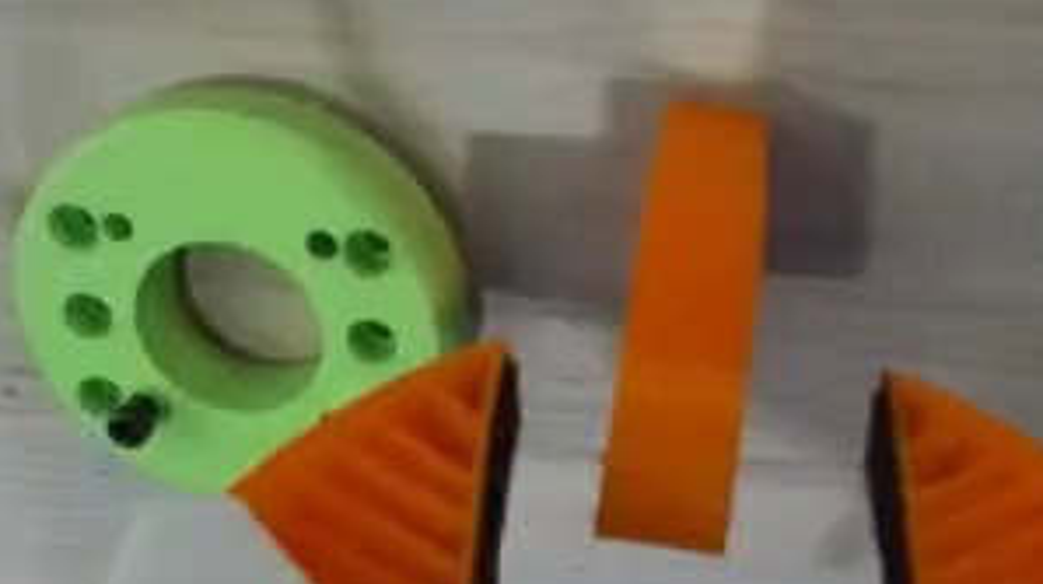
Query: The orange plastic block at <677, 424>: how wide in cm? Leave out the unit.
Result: 2
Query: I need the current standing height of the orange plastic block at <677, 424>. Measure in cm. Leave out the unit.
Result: 9
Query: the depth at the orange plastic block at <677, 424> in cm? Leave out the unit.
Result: 19
